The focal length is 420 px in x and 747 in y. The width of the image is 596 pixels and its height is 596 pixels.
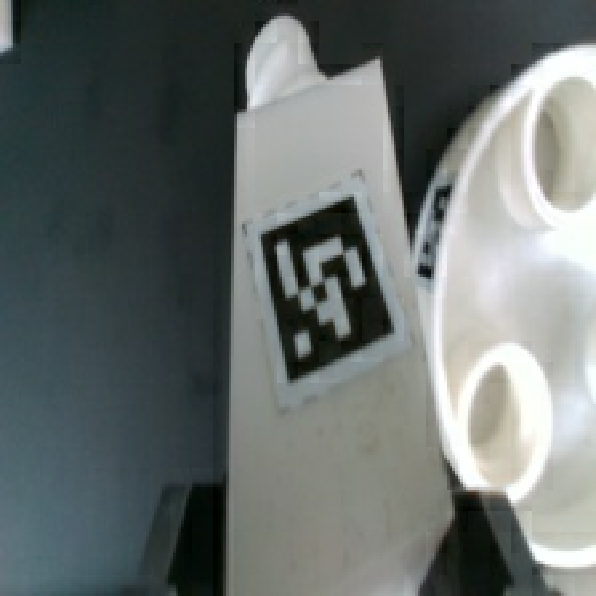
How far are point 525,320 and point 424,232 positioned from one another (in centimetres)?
4.4

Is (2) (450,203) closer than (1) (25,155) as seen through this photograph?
Yes

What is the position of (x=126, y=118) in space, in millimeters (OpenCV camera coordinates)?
(-68, -38, 164)

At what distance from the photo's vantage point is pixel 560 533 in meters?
0.15

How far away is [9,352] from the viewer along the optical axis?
0.17m

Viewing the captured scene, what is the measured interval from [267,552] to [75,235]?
136 millimetres

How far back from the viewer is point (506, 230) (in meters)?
0.16

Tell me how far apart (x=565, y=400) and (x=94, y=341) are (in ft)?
0.61

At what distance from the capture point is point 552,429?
0.17 m

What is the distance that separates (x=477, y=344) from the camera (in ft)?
0.51

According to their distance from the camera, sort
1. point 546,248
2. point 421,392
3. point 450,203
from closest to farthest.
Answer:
point 421,392 → point 450,203 → point 546,248

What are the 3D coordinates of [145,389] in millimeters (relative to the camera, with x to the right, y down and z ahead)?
(-64, 22, 171)

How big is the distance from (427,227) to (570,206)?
0.158ft

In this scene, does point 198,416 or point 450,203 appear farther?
point 198,416

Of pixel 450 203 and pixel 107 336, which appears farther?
pixel 107 336

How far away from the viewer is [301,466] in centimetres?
7.0

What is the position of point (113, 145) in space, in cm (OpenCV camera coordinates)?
(-7.4, -3.3, 16.5)

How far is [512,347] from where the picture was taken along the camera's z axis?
14.2cm

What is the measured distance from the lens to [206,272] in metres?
0.17

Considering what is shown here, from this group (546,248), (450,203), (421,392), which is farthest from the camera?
(546,248)

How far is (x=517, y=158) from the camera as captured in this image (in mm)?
143

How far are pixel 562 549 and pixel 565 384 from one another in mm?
37

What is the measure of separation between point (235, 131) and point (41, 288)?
0.280ft
